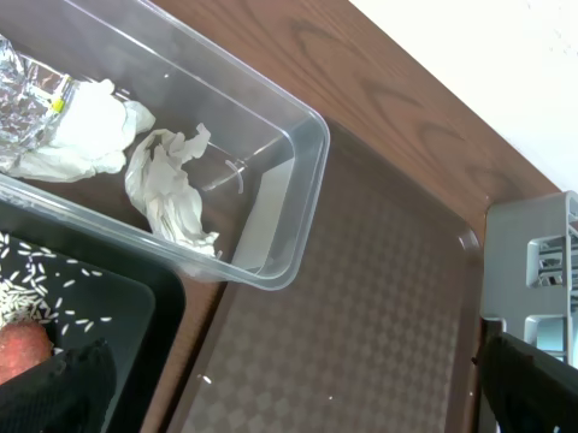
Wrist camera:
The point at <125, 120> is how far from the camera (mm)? 285
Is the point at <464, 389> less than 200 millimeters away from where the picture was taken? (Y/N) N.
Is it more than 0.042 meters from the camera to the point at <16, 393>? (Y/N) Y.
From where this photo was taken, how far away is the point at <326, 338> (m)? 0.353
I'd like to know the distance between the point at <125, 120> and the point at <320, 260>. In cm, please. 20.4
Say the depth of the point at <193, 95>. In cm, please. 28.4
